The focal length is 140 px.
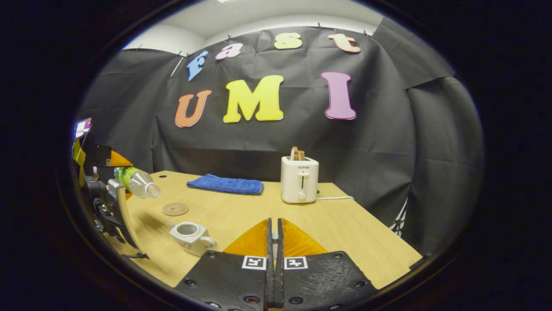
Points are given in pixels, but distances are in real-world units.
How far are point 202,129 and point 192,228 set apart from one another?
724 millimetres

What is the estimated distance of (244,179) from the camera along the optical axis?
2.399 feet

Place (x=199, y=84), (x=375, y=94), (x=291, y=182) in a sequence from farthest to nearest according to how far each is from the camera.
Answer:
(x=199, y=84) → (x=375, y=94) → (x=291, y=182)

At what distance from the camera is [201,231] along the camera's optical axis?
175 mm

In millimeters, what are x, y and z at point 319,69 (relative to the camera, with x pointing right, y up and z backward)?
(230, 569, -587)

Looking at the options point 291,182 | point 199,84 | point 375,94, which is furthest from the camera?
point 199,84

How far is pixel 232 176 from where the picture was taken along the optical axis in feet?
2.415

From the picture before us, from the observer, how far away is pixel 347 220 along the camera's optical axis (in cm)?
31.2

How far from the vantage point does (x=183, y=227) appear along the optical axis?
17.7cm

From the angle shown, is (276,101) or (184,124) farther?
(184,124)

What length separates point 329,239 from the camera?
0.238 m

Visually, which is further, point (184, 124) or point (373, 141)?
point (184, 124)

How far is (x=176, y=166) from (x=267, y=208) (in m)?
0.801

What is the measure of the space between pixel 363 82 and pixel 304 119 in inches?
16.92

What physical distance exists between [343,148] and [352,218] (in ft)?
1.334

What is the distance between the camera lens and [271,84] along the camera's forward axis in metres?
0.657

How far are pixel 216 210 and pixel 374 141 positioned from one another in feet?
2.483

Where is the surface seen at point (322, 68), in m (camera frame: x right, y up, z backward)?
(0.251, 0.581, -0.580)

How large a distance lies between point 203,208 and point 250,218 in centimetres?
16.1

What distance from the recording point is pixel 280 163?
68.9 cm

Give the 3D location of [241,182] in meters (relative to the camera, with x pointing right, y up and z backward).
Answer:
(-0.177, -0.126, -0.634)

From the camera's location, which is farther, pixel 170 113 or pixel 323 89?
pixel 170 113

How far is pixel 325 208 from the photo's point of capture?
16.22 inches
